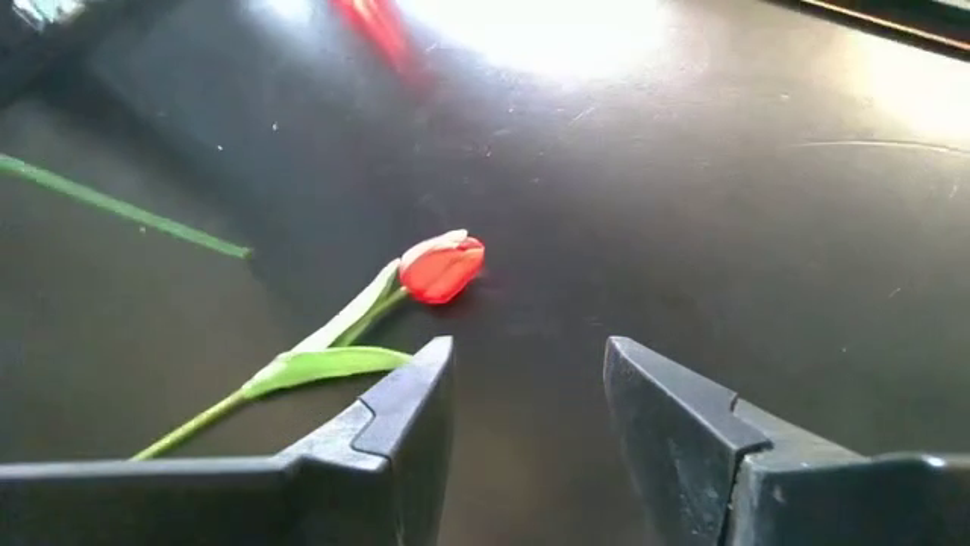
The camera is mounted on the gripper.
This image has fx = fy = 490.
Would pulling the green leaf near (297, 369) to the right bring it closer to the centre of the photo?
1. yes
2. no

1

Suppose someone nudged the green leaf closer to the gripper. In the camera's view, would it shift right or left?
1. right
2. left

1

